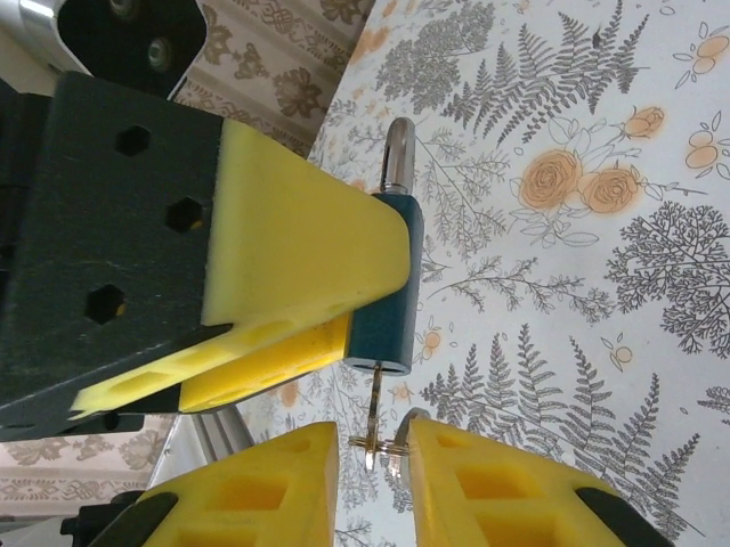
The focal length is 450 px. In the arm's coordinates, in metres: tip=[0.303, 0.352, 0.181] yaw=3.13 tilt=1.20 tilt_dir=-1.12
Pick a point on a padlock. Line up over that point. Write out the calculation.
Padlock: at (386, 333)
Spot straight below the gripper: (373, 442)
Offset right in the picture ≈ 0.018 m
Offset up in the picture ≈ 0.016 m
Picture right, in the arm's axes = (cos(yaw), sin(yaw)) = (cos(3.13), sin(3.13)) = (-1.000, 0.012)
Picture up, in the arm's axes = (-sin(yaw), cos(yaw)) = (-0.012, -1.000)
Move = offset right · picture right + offset up · picture up = 0.018 · (-1.000, 0.012) + 0.016 · (-0.012, -1.000) = (-0.018, -0.016) m
Target = tip + move = (0.303, 0.352) + (-0.018, -0.016) = (0.285, 0.336) m
Distance to move = √((-0.018)² + (-0.016)²) = 0.024 m
Already lined up (within 0.02 m)? 0.024 ≥ 0.02, so no
